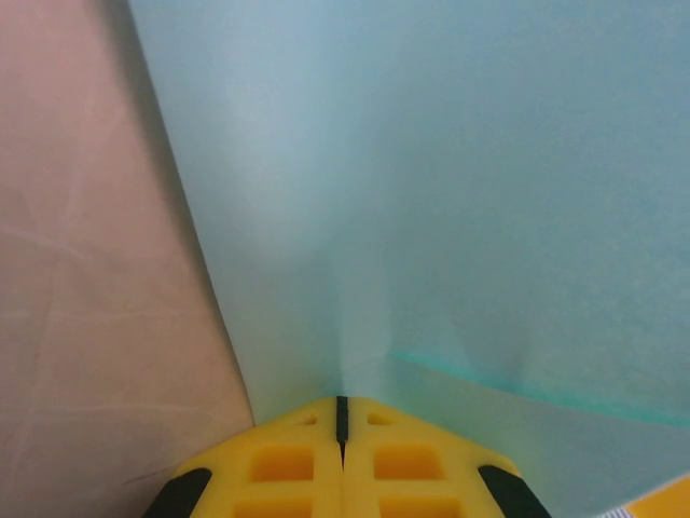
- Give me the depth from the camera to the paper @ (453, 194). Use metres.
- Approx. 0.073 metres
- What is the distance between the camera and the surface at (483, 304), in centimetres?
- Approx. 7.8 centimetres
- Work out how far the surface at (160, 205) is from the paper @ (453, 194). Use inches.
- Approx. 1.9 inches
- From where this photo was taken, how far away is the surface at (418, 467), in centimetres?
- Approx. 6.9 centimetres
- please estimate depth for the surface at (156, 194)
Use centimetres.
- Approx. 4.9 centimetres
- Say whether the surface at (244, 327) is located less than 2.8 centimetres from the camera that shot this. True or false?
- False
